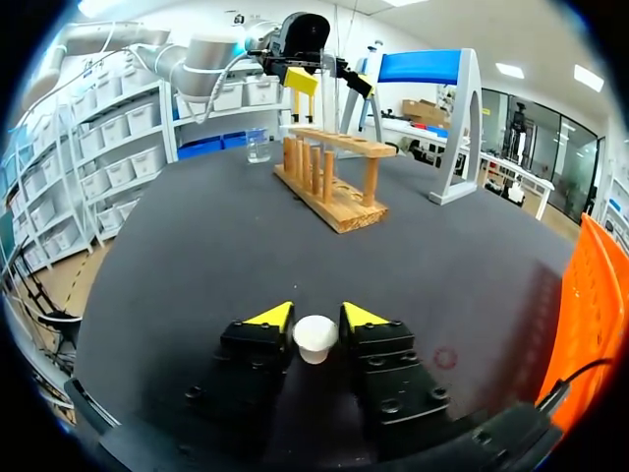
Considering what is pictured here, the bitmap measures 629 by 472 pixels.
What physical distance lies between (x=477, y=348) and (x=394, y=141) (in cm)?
340.2

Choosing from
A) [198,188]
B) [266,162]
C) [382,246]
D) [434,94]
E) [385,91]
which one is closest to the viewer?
[382,246]

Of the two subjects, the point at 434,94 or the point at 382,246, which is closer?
the point at 382,246

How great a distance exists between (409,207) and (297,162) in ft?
0.571

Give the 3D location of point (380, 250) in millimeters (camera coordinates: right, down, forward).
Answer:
(58, 19, 189)

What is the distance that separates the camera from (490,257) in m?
0.170

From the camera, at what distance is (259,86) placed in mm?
1426

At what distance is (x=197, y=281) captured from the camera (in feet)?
0.495

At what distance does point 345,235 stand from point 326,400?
15.5cm

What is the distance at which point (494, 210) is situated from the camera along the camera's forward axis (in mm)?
266

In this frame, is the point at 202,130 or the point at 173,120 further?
the point at 202,130

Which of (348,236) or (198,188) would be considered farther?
(198,188)

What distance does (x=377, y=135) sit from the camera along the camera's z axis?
515 millimetres

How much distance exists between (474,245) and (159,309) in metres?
0.317

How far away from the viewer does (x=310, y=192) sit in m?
0.269

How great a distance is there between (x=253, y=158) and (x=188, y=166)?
0.227 metres

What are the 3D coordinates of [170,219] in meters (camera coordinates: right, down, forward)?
(-0.211, -0.014, 0.240)

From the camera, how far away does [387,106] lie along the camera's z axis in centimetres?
275.8

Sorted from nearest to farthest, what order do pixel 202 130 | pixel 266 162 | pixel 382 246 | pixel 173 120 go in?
pixel 382 246 < pixel 266 162 < pixel 173 120 < pixel 202 130

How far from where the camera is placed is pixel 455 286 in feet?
0.469

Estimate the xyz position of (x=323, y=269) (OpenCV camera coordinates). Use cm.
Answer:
(0.4, 3.3, 16.8)

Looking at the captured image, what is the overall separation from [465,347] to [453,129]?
0.929ft

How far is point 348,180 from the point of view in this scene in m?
0.361
